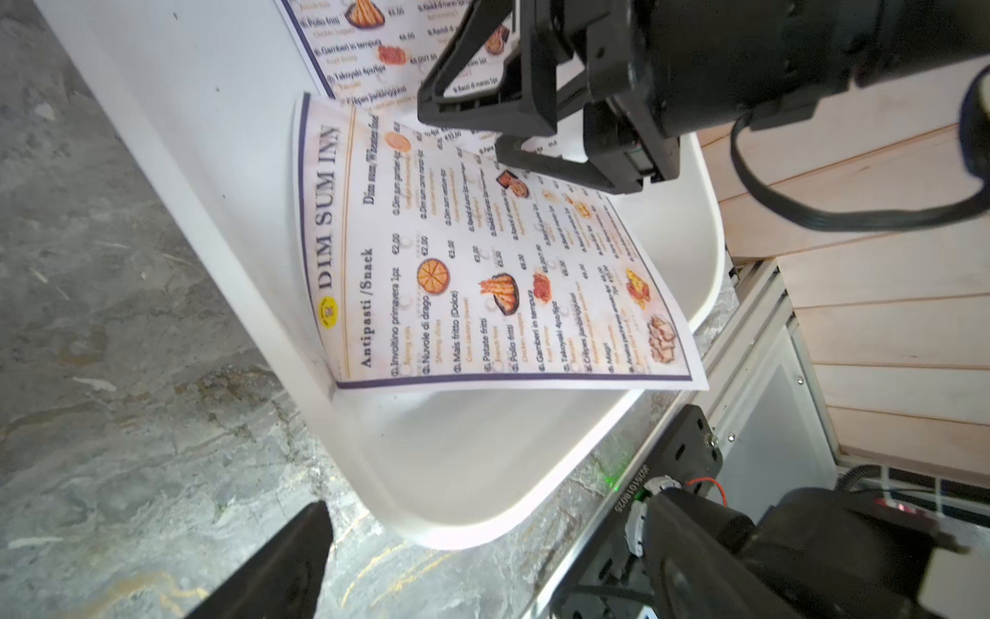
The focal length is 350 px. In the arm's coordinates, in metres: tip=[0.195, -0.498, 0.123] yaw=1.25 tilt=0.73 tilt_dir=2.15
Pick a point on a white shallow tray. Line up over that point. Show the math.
White shallow tray: pixel (194, 69)
Spot straight below the gripper: (391, 432)
Error right in the image ≈ -0.090 m
Error up in the image ≈ 0.156 m
Image right, in the arm's axes = (cos(yaw), sin(yaw)) = (cos(1.25), sin(1.25)) = (0.315, 0.949)
Image up, in the arm's axes = (-sin(yaw), cos(yaw)) = (-0.949, 0.315)
Move = error right × image right + error up × image up = -0.090 × (0.315, 0.949) + 0.156 × (-0.949, 0.315) = (-0.176, -0.036) m
Goal = tip + move = (0.195, -0.498) + (-0.176, -0.036) = (0.019, -0.534) m
Length of the move = √((-0.176)² + (-0.036)²) = 0.180 m
Lined up to begin with (within 0.02 m)? 0.180 ≥ 0.02, so no
